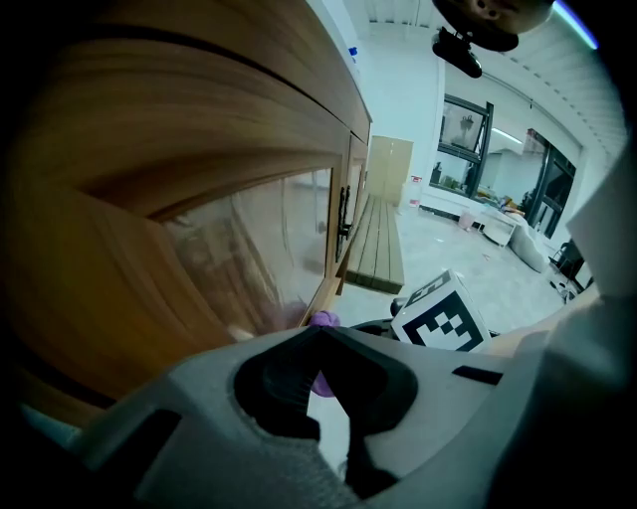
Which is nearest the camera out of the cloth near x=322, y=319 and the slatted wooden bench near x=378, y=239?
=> cloth
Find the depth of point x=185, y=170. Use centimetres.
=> 3.3
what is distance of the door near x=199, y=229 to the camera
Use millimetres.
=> 47
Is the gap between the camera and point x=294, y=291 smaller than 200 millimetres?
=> Yes.
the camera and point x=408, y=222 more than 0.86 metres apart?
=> Yes.
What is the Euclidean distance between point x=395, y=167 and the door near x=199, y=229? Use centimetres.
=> 248.3
